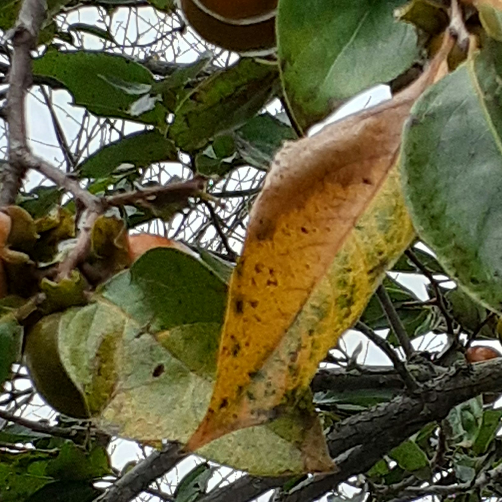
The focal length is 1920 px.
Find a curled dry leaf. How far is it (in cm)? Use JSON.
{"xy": [309, 262], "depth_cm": 43.4}
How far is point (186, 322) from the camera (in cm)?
52.7
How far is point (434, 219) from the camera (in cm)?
42.7
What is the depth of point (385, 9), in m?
0.493
